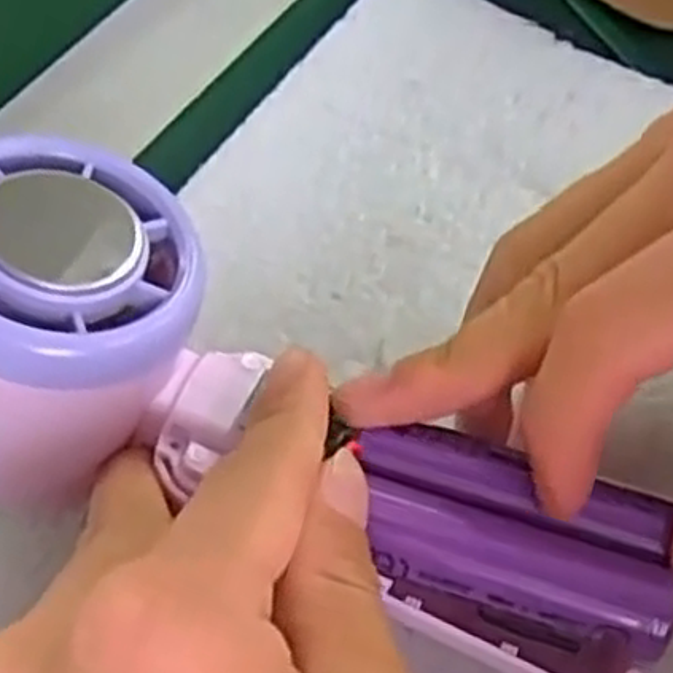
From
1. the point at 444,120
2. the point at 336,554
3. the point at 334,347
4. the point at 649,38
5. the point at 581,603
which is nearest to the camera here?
the point at 336,554

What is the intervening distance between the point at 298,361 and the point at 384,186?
0.098m

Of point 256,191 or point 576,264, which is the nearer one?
point 576,264

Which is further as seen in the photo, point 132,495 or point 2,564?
point 2,564

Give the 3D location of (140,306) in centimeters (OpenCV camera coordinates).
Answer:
(-3.7, -0.6, 20.0)

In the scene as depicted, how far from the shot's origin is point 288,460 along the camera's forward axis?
0.602 feet

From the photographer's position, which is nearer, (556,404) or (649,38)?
(556,404)

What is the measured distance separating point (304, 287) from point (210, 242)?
0.027 meters

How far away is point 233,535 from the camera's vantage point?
0.162m

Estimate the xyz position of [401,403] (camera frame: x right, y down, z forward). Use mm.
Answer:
(13, 13, 210)

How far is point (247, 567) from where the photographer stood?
0.156 m

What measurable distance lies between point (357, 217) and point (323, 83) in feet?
0.152

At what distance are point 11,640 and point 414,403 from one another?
9.2 cm

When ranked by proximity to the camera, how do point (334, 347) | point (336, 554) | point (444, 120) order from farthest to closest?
point (444, 120) → point (334, 347) → point (336, 554)

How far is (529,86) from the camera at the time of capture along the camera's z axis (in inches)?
12.20

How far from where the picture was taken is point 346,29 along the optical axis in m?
0.317

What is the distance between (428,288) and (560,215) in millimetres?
61

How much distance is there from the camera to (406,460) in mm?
216

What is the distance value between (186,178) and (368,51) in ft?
0.221

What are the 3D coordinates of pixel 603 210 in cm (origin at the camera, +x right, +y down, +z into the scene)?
(4.9, -2.3, 20.5)

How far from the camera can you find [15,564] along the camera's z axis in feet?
0.717

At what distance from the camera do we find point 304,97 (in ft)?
0.988

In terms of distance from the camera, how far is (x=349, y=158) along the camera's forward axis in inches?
11.48
